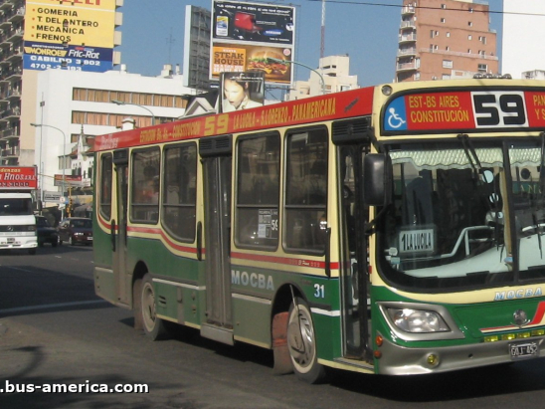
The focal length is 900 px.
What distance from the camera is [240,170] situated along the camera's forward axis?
10.4 m

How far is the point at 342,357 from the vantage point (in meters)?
8.35

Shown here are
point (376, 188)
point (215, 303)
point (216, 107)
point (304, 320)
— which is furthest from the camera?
point (216, 107)

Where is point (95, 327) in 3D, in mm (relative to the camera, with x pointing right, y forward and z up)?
(-2843, 14679, -1988)

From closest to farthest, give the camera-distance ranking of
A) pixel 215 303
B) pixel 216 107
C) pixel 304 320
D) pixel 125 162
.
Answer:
pixel 304 320 → pixel 215 303 → pixel 125 162 → pixel 216 107

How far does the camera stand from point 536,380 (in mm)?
9093

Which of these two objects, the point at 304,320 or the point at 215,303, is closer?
the point at 304,320

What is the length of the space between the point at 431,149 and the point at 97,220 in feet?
27.8

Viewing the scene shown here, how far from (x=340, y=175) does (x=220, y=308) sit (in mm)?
3109

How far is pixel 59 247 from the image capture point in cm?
5048

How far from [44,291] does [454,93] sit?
51.6ft

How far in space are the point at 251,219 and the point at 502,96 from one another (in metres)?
3.23

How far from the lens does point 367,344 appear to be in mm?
8064

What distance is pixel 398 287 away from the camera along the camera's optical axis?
759 centimetres

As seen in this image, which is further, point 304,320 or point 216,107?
point 216,107

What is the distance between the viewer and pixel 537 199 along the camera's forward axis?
315 inches

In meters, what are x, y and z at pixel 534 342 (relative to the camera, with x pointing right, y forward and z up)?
(2.31, 7.85, -1.22)

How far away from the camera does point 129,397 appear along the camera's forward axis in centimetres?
875

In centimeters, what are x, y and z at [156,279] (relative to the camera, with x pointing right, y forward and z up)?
(-162, 1269, -104)

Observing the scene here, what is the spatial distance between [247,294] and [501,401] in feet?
10.4

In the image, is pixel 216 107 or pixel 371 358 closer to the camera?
pixel 371 358

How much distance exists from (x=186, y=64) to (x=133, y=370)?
58277 millimetres

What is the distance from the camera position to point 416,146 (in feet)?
25.6
